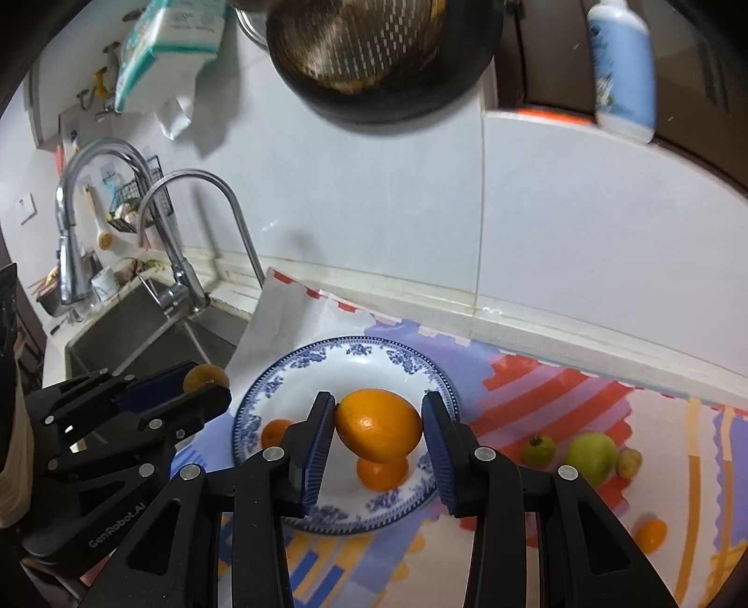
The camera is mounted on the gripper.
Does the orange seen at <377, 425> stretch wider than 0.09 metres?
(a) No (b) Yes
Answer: a
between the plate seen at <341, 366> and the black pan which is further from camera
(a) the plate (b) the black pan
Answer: a
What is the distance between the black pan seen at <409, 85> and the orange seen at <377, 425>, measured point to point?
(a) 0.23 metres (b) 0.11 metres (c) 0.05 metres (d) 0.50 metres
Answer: a
